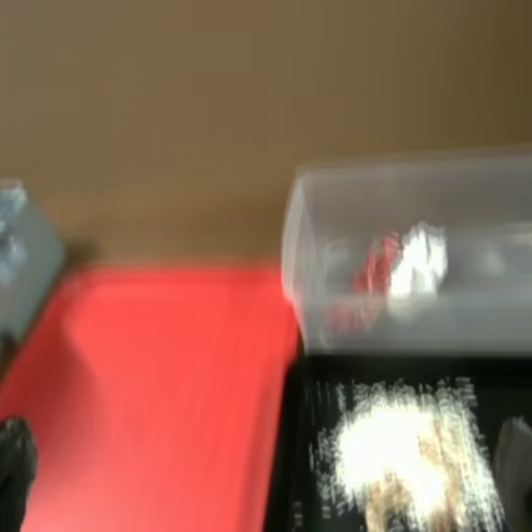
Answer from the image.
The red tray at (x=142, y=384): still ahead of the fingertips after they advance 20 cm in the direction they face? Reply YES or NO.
YES
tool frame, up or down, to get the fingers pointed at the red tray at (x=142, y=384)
down
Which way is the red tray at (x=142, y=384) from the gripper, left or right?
left
